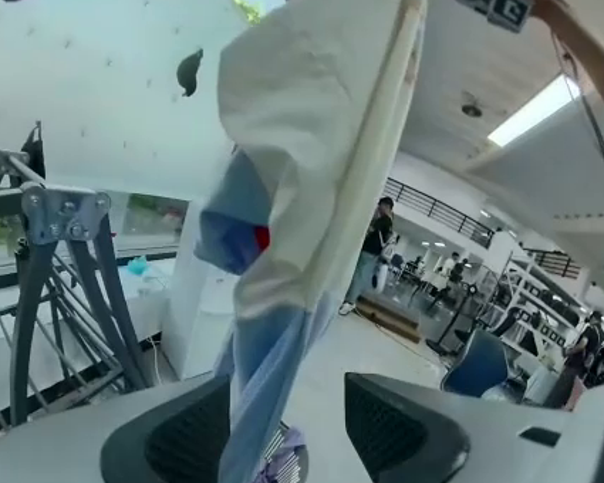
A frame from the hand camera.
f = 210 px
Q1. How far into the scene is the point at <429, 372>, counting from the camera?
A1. about 1.909 m

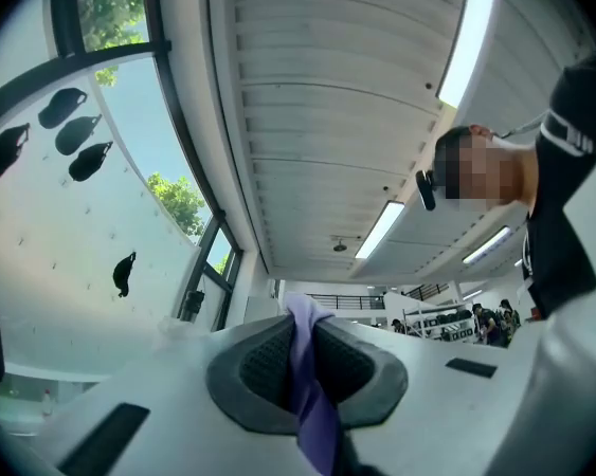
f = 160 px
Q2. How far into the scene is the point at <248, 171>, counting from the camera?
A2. about 1.549 m

